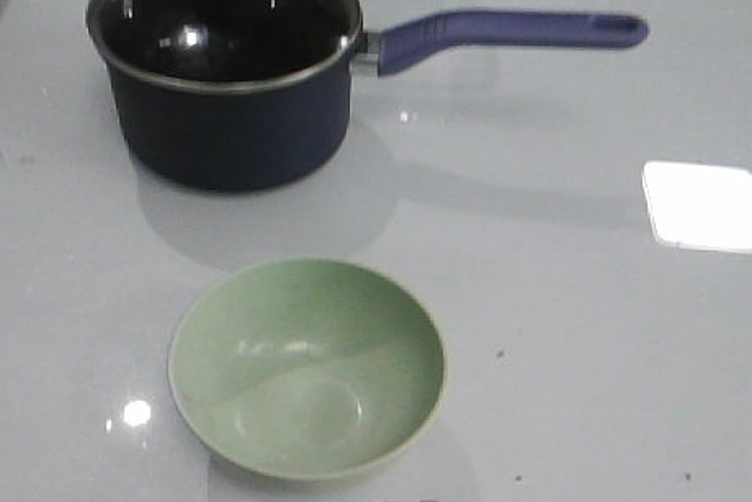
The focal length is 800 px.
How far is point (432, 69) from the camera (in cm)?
64.1
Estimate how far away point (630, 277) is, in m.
0.512
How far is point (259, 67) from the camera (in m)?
0.537
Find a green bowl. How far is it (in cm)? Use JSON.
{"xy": [308, 360], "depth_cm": 46.4}
